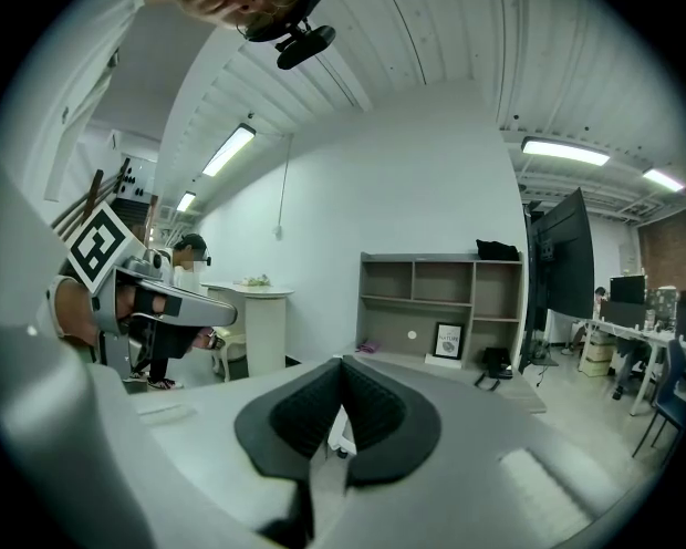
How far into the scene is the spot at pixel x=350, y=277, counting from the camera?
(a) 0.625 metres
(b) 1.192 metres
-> (b)
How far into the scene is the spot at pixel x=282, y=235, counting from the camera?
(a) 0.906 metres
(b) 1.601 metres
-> (b)
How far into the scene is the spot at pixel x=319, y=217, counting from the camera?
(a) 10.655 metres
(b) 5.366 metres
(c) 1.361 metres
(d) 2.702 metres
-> (c)
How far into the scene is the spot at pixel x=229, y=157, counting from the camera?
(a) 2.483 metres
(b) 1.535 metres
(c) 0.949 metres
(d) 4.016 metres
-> (b)
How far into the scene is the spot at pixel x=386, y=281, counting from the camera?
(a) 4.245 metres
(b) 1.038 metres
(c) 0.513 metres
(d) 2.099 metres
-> (b)
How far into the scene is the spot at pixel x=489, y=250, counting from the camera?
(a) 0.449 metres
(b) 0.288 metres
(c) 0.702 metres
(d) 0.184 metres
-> (c)
